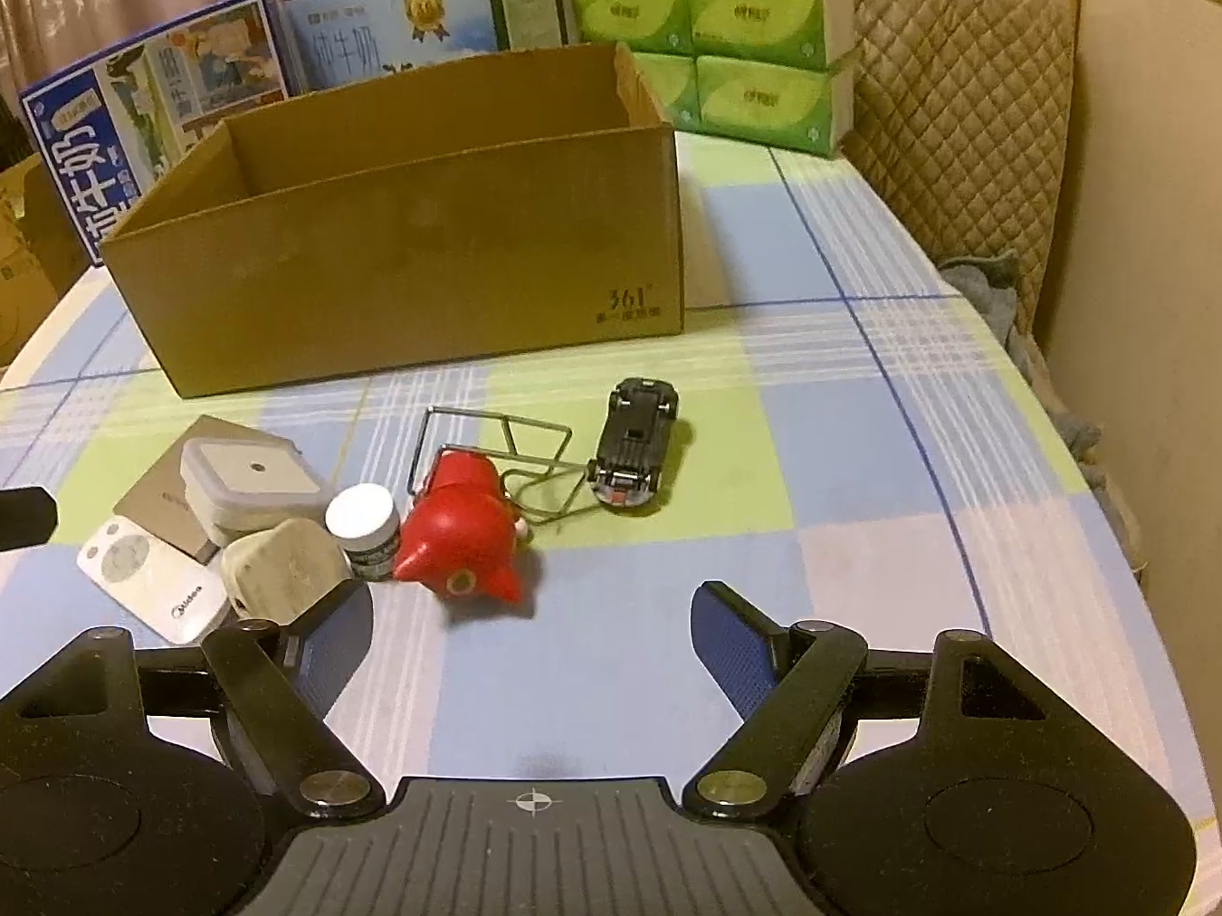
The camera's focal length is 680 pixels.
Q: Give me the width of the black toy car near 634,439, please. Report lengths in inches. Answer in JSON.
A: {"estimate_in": 1.2}
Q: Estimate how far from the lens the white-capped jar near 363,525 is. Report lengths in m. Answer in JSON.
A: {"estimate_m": 0.275}
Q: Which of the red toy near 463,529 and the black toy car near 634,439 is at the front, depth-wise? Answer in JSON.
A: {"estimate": "red toy"}
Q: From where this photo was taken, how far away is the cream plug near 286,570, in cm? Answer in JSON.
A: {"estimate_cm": 25.9}
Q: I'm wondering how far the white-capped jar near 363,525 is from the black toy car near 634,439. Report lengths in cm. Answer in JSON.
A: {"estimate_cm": 12.6}
